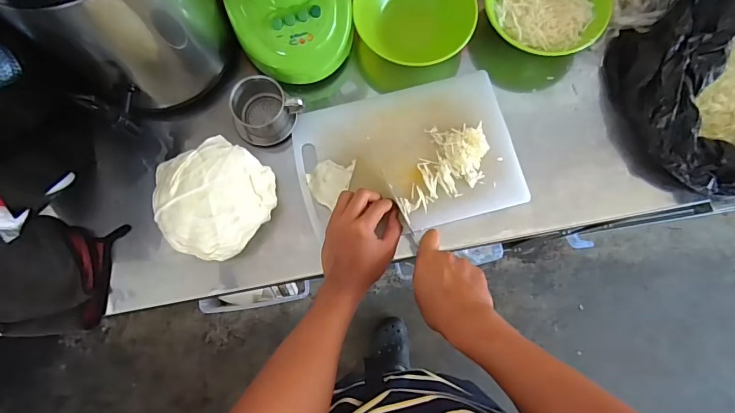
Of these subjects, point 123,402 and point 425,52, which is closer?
point 425,52

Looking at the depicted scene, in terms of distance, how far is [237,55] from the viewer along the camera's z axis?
0.638 metres

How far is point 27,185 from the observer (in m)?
0.606

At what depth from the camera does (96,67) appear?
20.63 inches

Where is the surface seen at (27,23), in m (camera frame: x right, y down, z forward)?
(-0.356, -0.192, 0.448)

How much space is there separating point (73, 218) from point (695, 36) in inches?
34.74

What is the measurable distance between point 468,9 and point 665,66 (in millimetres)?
269

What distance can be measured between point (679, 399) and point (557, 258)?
52.1cm

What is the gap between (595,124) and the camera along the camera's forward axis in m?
0.637

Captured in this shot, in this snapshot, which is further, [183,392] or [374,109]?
[183,392]

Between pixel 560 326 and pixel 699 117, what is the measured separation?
3.019ft

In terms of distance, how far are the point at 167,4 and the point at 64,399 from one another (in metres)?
1.263

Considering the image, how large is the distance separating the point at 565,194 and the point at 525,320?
838 millimetres

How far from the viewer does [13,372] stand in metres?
1.290

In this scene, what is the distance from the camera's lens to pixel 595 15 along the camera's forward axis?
0.604 metres

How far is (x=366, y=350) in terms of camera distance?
129.2 cm

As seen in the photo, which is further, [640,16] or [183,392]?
[183,392]

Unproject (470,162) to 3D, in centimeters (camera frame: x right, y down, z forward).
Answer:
(14.3, -6.2, 59.8)

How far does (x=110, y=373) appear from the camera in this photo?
4.173ft

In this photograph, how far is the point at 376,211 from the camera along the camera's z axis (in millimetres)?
547

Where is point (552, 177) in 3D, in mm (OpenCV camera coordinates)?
(264, -41, 613)
